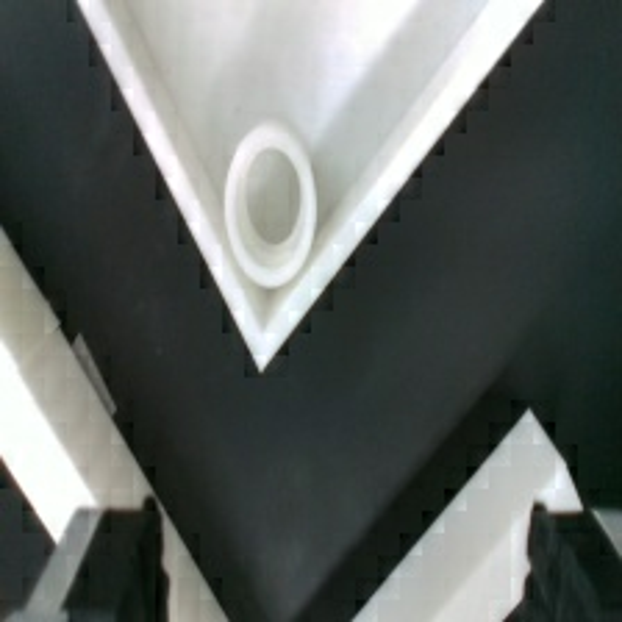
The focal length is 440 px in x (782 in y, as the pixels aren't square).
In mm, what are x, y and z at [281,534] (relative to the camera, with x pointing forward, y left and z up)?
(217, 17, -63)

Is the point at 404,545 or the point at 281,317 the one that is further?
the point at 404,545

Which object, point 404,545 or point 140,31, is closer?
point 140,31

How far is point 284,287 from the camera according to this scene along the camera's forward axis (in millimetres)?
187

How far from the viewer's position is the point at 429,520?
0.718 ft

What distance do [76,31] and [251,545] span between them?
0.149 m

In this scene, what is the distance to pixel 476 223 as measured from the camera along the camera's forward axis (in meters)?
0.195

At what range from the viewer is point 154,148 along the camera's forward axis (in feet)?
0.542

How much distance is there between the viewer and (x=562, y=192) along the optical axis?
0.195 m

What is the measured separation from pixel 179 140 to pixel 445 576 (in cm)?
15.6

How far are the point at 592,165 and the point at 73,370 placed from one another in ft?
0.771

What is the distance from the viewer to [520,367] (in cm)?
20.7

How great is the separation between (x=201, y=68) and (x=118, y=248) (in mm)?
58

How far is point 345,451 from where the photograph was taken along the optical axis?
21.1 centimetres

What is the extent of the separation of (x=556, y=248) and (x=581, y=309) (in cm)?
2.2

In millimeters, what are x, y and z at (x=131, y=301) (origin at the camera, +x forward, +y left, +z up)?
(195, 81, 1)

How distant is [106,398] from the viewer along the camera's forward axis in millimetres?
203

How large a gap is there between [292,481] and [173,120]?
107mm

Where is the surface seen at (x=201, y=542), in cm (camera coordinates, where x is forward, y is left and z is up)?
(21.6, 5.6, -6.6)

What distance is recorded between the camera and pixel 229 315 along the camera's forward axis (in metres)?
0.198
